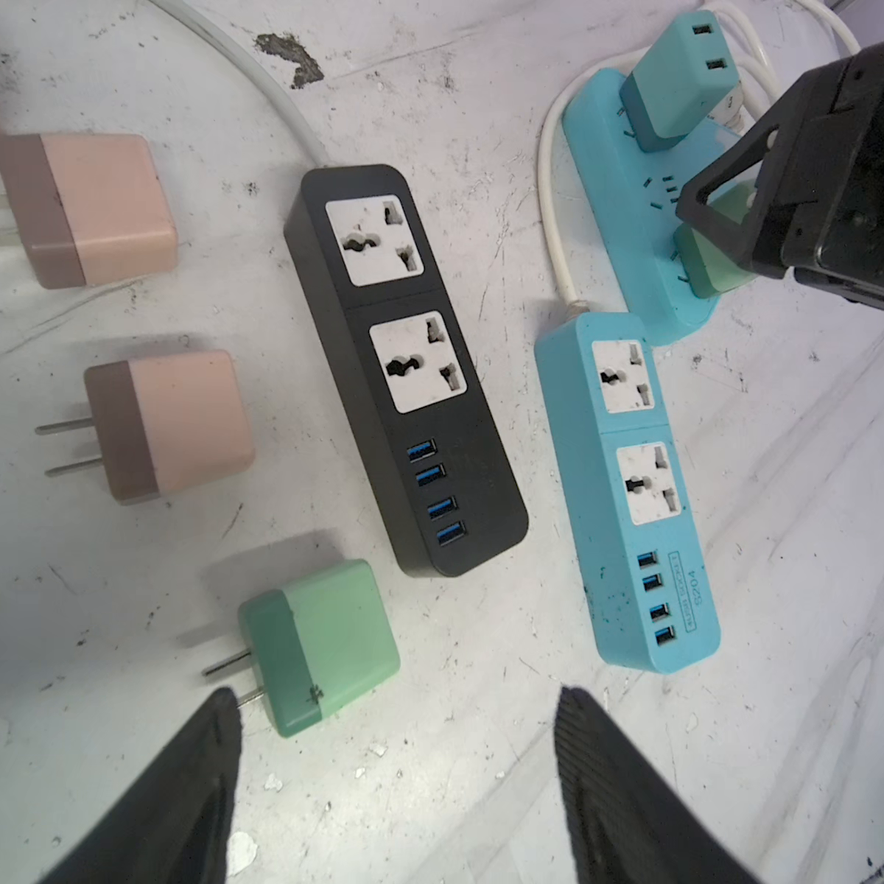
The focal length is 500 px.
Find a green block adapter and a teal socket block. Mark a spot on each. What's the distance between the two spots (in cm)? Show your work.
Green block adapter: at (317, 633), depth ≈ 16.5 cm
Teal socket block: at (681, 78), depth ≈ 24.8 cm
Difference in the image plane ≈ 28.3 cm
Depth difference = 24.8 − 16.5 = 8.3 cm
Total distance = √(difference in the image plane² + depth difference²) = √(28.3² + 8.3²) = 29.5 cm
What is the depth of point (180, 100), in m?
0.212
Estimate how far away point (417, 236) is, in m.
0.210
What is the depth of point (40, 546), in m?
0.162
